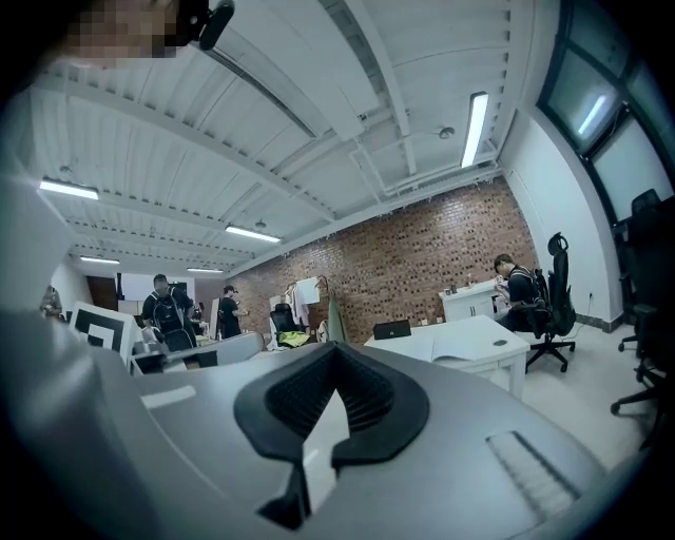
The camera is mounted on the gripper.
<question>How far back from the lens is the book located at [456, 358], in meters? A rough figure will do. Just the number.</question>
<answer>0.45</answer>
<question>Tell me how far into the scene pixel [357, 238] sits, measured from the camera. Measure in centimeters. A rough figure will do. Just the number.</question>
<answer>305</answer>
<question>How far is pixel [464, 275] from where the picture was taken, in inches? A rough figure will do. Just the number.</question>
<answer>82</answer>
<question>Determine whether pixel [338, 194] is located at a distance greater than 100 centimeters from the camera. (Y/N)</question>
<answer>Y.</answer>
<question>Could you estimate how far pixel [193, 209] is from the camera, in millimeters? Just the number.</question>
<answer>2095</answer>
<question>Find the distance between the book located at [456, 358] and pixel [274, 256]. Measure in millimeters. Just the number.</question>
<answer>4356</answer>
